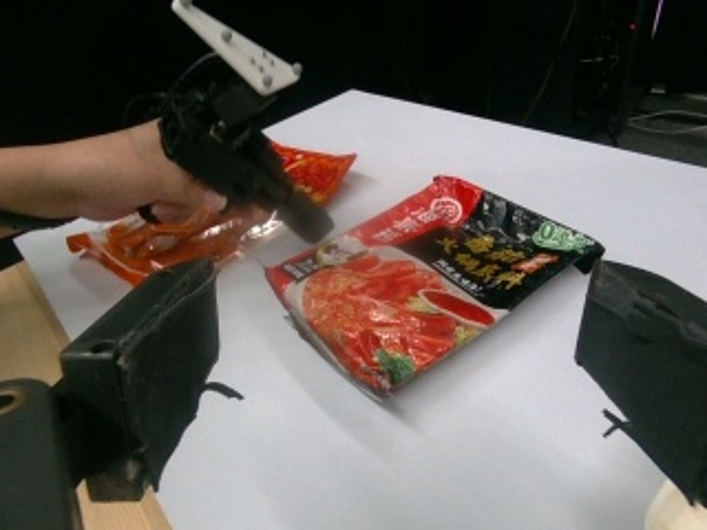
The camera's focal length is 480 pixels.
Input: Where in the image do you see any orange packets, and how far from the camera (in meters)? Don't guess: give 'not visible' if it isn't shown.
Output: (160,237), 0.432 m
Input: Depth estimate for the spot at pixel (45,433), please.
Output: 0.054 m
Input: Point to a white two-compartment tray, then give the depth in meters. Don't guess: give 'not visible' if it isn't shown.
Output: not visible
